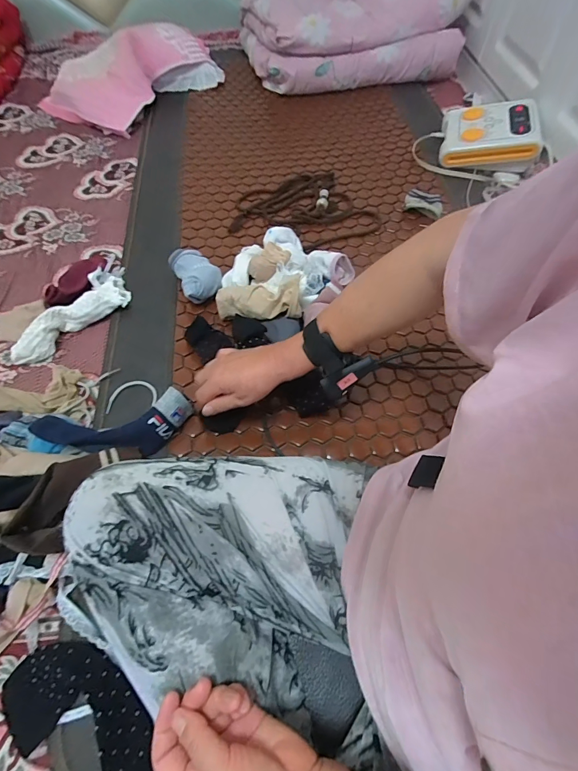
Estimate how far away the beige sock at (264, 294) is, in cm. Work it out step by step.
Endpoints: (215, 301), (301, 294)
Real span ≈ 13.8 cm
Span in the image = √((301 - 215)² + (301 - 294)²) = 86 px
Focal length ≈ 370 px
Distance from the camera = focal length × real span / span in the image = 370 × 13.8 / 86 = 59.4 cm
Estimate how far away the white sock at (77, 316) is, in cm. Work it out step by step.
Endpoints: (8, 360), (123, 279)
Real span ≈ 24.0 cm
Span in the image = √((123 - 8)² + (360 - 279)²) = 141 px
Distance from the camera = focal length × real span / span in the image = 370 × 24.0 / 141 = 63.0 cm
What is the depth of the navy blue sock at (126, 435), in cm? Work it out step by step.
Endpoints: (36, 437), (191, 402)
Real span ≈ 21.0 cm
Span in the image = √((191 - 36)² + (437 - 402)²) = 159 px
Distance from the camera = focal length × real span / span in the image = 370 × 21.0 / 159 = 48.9 cm
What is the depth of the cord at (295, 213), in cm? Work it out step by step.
Endpoints: (228, 231), (381, 220)
Real span ≈ 32.5 cm
Span in the image = √((381 - 228)² + (231 - 220)²) = 153 px
Distance from the camera = focal length × real span / span in the image = 370 × 32.5 / 153 = 78.6 cm
